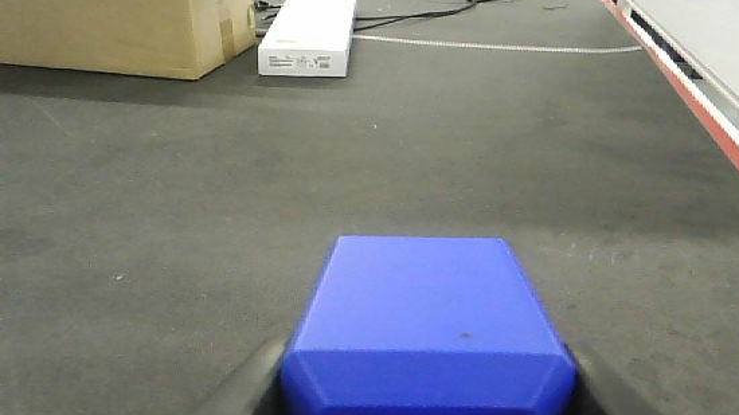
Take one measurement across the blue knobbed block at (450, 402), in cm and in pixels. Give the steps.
Real size ≈ 4.3 cm
Edge pixels: (286, 402), (566, 402)
Size in the image = 566 - 286 = 280 px
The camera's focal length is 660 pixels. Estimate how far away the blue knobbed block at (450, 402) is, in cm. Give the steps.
Distance = focal length × real size / size in the image = 660 × 4.3 / 280 = 10.1 cm
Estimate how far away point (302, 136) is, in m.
0.849
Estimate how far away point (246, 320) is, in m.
0.510
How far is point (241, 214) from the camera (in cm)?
66.0
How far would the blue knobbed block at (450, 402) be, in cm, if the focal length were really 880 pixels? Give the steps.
Distance = focal length × real size / size in the image = 880 × 4.3 / 280 = 13.5 cm
